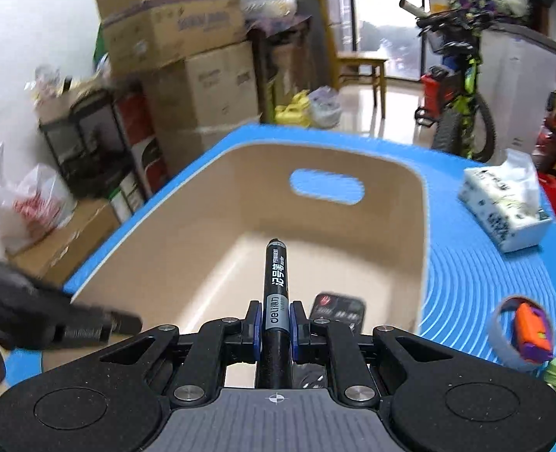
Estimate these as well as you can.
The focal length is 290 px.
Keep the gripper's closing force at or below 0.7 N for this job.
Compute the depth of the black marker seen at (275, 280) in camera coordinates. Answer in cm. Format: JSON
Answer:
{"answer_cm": 13}
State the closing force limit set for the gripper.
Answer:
0.7 N
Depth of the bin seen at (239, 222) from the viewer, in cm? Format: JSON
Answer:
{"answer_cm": 34}
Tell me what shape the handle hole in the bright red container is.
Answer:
The container is beige, not red, and its handle hole is an elongated oval.
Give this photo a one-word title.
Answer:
Bin
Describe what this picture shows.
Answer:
A black gripper and a slim black stick-like object are in front of a beige plastic bin with a dark object inside, on a blue surface in a cluttered room with cardboard boxes and a bicycle behind.
